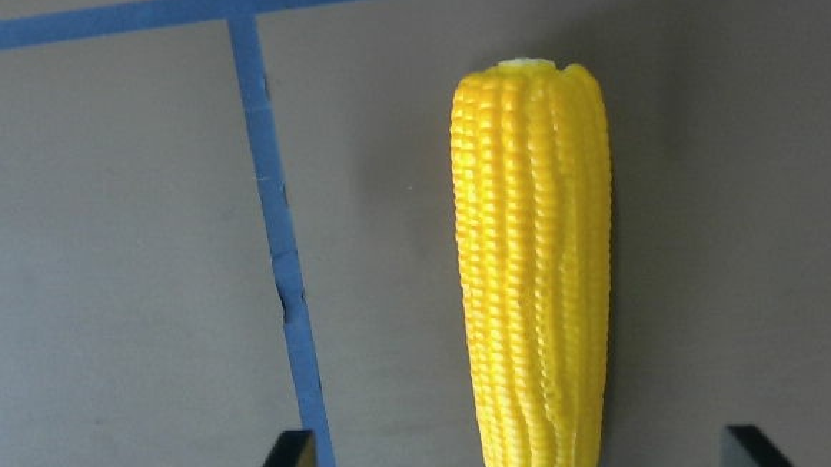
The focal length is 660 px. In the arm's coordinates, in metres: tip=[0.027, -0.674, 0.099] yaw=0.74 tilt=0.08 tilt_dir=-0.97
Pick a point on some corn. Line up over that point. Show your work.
Corn: pixel (529, 119)
Spot straight below the gripper: (501, 355)
Error right in the image ~ 0.009 m
Error up in the image ~ 0.075 m
Image right, in the arm's axes = (cos(yaw), sin(yaw)) = (cos(0.74), sin(0.74)) = (0.738, 0.674)
Image up, in the arm's axes = (-sin(yaw), cos(yaw)) = (-0.674, 0.738)
Move = error right * image right + error up * image up = 0.009 * (0.738, 0.674) + 0.075 * (-0.674, 0.738) = (-0.044, 0.061) m
Goal = tip + move = (0.027, -0.674) + (-0.044, 0.061) = (-0.017, -0.613) m
Length of the move = sqrt((-0.044)**2 + 0.061**2) = 0.075 m
Already lined up (within 0.02 m)? 0.075 >= 0.02, so no
